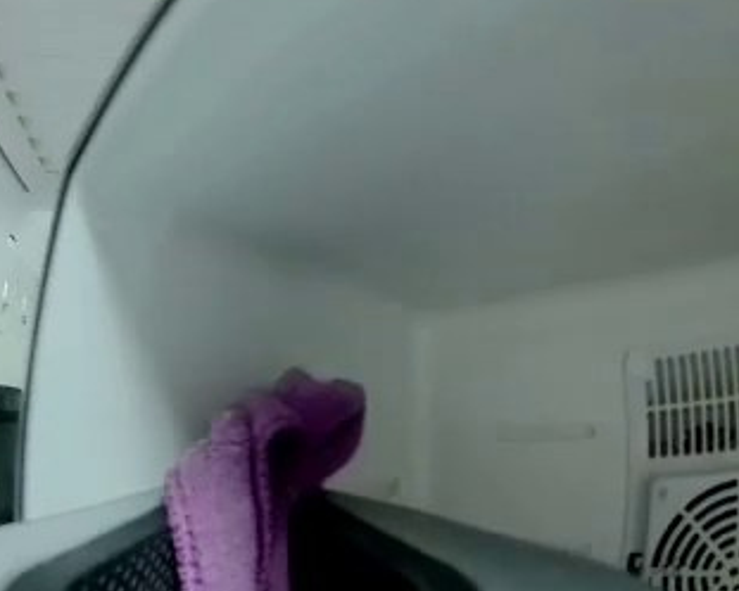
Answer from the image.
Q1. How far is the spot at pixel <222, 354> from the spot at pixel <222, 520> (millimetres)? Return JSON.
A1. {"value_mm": 61}

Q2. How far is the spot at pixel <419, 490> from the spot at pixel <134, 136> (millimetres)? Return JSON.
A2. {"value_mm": 225}

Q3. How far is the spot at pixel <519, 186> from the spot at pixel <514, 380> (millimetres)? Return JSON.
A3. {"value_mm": 128}

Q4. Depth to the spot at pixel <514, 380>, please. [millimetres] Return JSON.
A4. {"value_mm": 198}

